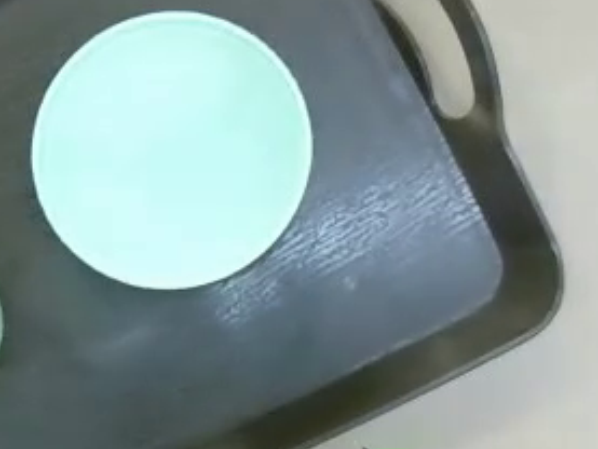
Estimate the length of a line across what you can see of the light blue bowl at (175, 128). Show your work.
Physical size ≈ 13.1 cm
Opposite edges: (172, 11), (172, 288)
Size in pixels = 288 - 11 = 277 px
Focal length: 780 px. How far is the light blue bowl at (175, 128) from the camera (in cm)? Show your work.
Distance from the camera = focal length * physical size / size in pixels = 780 * 13.1 / 277 = 36.9 cm
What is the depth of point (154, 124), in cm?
35.7
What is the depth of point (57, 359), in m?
0.38
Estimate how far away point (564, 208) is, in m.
0.35
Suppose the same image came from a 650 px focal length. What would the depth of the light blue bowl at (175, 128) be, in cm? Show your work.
Distance from the camera = focal length * physical size / size in pixels = 650 * 13.1 / 277 = 30.7 cm
